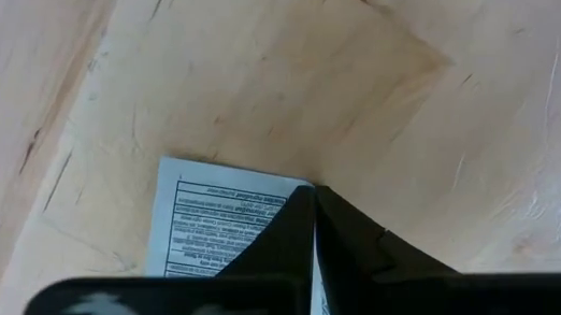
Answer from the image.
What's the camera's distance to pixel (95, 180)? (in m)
0.117 metres.
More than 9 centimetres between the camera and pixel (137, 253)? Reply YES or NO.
YES.
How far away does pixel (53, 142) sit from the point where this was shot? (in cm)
11.5 centimetres.
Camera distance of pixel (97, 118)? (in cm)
11.1 centimetres.
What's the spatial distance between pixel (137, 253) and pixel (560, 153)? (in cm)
13.7 centimetres.
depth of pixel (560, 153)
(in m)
0.098 metres.
